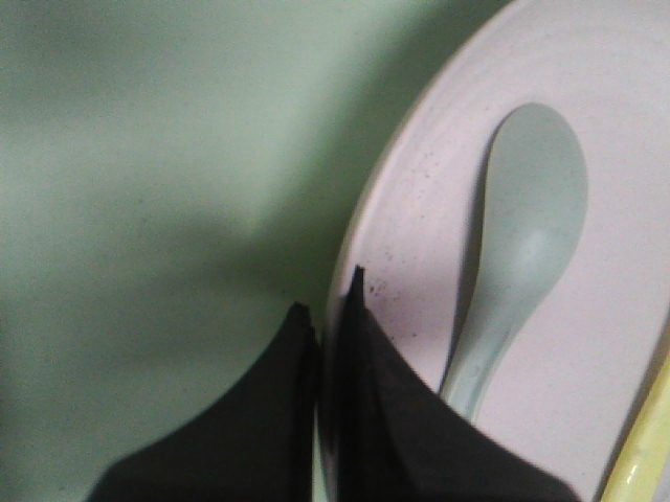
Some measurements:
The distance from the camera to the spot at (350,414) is 98 mm.
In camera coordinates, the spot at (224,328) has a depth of 137 mm.
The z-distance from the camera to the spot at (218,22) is 135 mm.
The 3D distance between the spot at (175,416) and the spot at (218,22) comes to 103 mm.
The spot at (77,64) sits 120 mm from the camera.
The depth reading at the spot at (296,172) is 146 mm.
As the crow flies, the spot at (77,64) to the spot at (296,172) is 60 mm.
